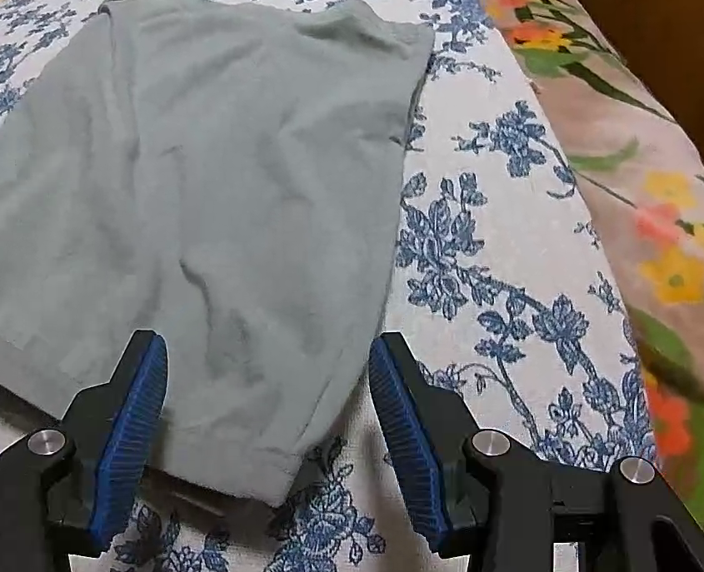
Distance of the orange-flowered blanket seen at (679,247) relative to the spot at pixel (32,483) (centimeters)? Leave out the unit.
61.4
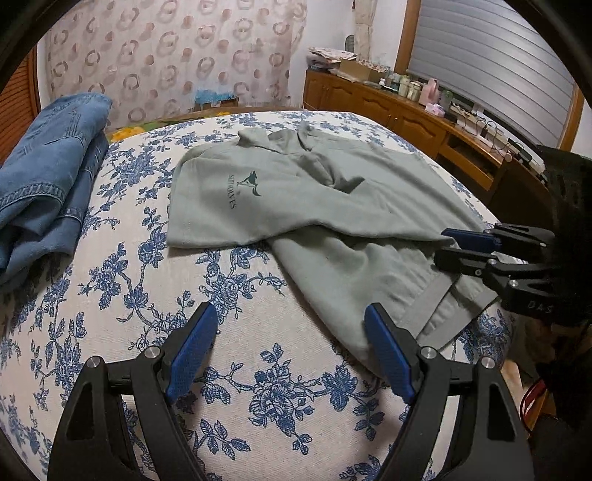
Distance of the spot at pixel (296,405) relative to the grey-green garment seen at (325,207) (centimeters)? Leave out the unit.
12.8
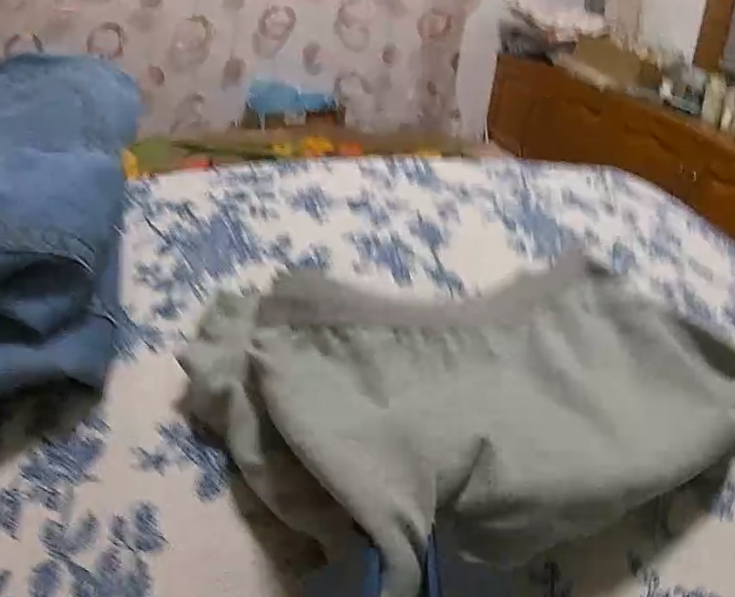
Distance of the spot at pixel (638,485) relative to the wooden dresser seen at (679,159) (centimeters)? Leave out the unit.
157.0
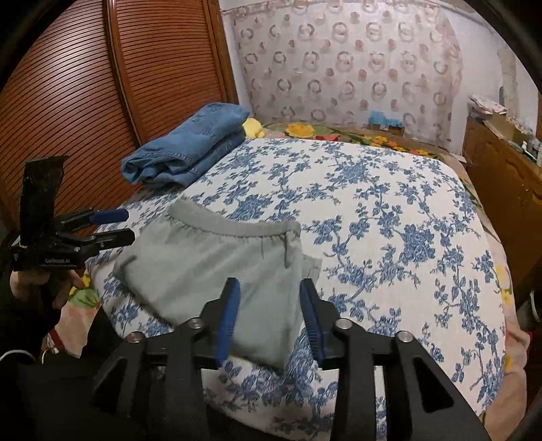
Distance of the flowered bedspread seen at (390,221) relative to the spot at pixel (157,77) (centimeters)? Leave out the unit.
103.5
